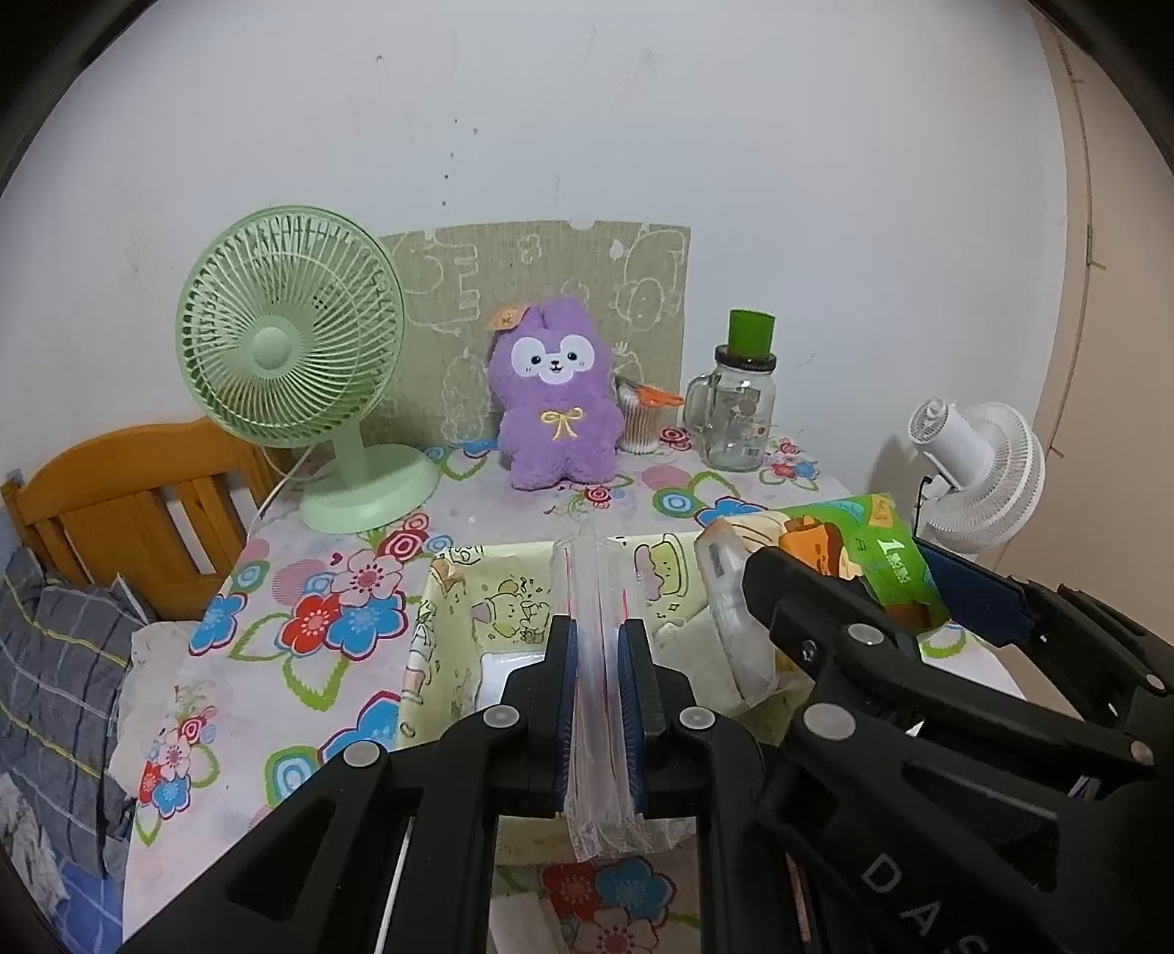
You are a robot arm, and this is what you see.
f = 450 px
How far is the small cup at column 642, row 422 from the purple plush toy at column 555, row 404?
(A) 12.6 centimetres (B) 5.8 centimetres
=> (A) 12.6 centimetres
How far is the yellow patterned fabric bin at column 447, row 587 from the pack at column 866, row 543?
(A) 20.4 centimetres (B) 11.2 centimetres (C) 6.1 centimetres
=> (A) 20.4 centimetres
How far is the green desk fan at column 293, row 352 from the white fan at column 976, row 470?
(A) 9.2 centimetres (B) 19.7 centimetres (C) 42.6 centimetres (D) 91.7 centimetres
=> (D) 91.7 centimetres
